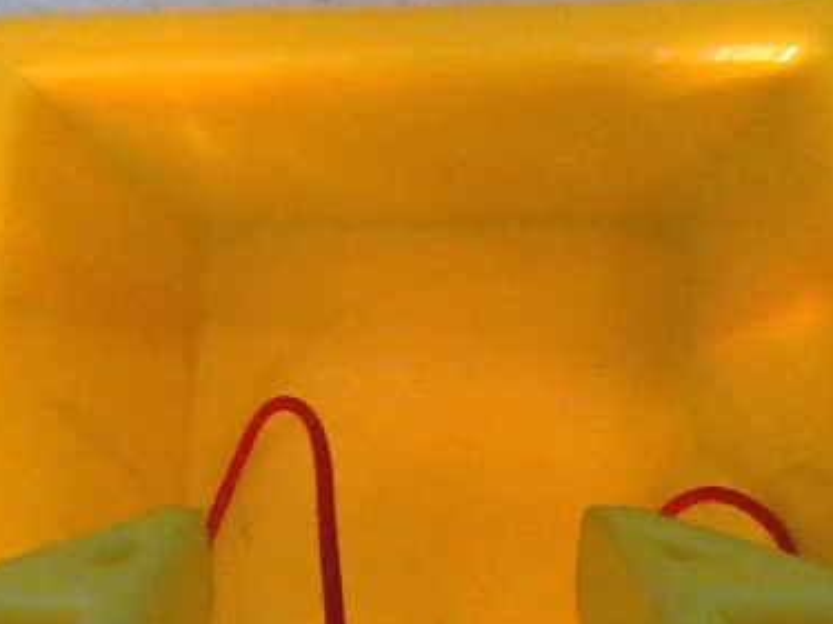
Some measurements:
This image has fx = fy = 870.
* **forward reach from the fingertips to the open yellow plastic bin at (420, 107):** 47 millimeters
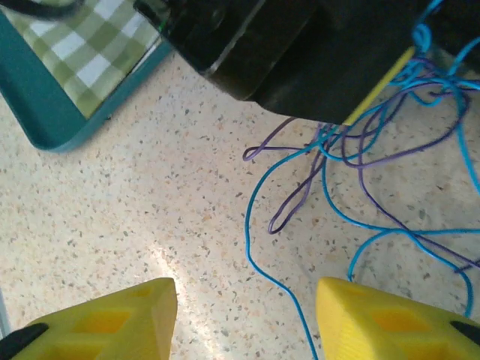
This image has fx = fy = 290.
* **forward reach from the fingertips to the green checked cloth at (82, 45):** 199 millimeters
